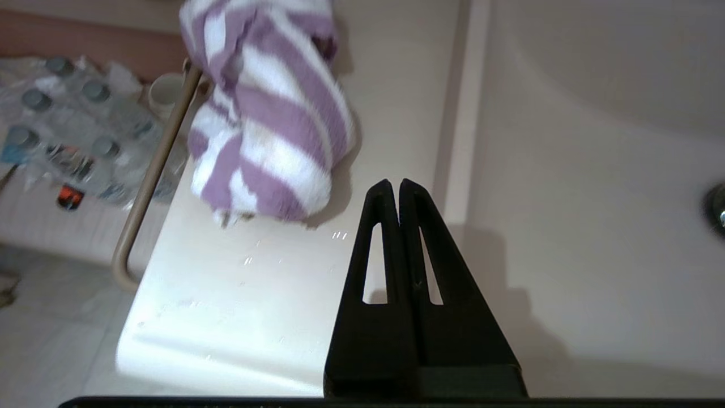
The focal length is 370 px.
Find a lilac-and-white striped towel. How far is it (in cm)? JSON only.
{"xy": [270, 135], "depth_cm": 24.2}
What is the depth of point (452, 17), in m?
0.38
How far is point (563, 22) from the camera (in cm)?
34.1
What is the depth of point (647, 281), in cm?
31.7
